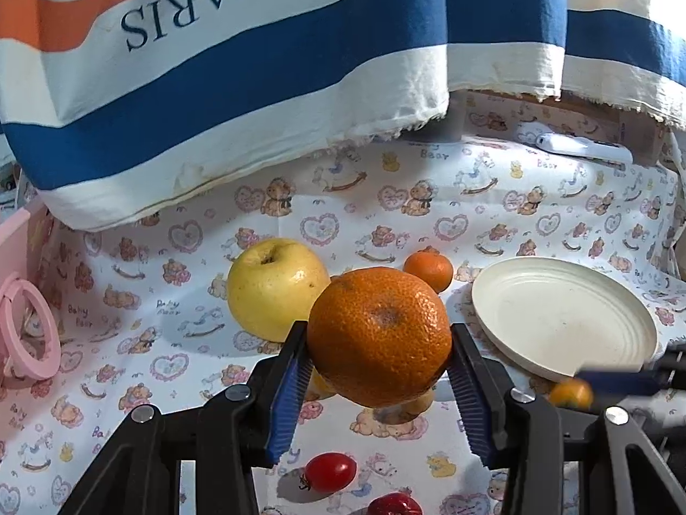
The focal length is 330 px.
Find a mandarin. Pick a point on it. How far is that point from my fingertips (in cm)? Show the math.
Where the fingertips would meet: at (375, 330), depth: about 13.1 cm
Mandarin: at (379, 328), depth: about 9.7 cm
Forward = object depth - fingertip depth = 9.7 - 13.1 = -3.4 cm
Right of the fingertips: about 0.1 cm
Down from the fingertips: about -1.0 cm
Distance = sqrt(forward^2 + right^2 + down^2) = sqrt((-3.4)^2 + 0.1^2 + (-1.0)^2) = 3.5 cm
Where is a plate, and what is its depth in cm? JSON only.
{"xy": [557, 316], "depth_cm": 28.6}
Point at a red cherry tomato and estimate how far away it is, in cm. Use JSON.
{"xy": [331, 472], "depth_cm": 14.3}
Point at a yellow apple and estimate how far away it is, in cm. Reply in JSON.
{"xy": [276, 279], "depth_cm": 22.9}
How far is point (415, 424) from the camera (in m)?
0.19
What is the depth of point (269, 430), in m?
0.07
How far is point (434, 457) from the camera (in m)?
0.17
